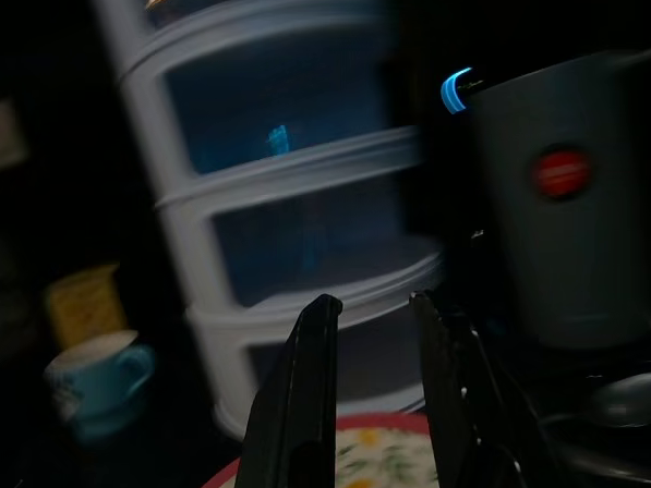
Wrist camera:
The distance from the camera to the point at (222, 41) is 0.292 m.
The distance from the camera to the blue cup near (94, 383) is 0.439 m.
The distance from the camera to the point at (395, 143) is 0.318 m.
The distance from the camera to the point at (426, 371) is 0.091 m.
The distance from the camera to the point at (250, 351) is 0.338 m.
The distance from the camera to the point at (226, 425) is 0.382 m.
